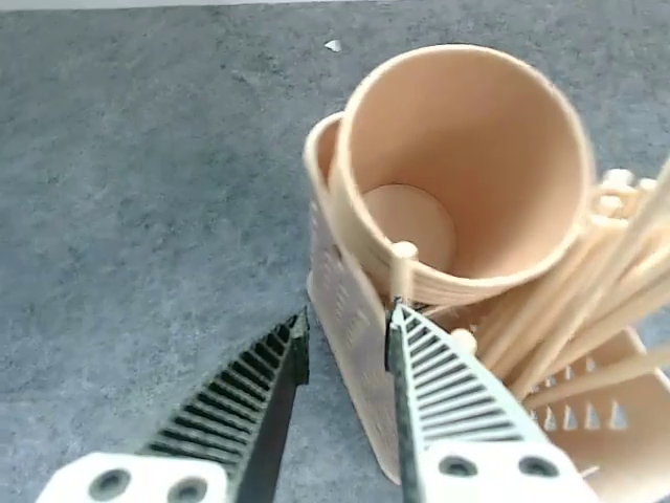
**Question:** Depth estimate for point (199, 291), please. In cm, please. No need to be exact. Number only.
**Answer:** 30

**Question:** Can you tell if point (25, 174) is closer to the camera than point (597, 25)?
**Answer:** yes

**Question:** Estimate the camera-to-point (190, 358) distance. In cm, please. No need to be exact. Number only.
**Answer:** 28

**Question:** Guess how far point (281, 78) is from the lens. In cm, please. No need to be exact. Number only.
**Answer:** 36

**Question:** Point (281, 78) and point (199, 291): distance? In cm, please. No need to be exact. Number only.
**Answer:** 17

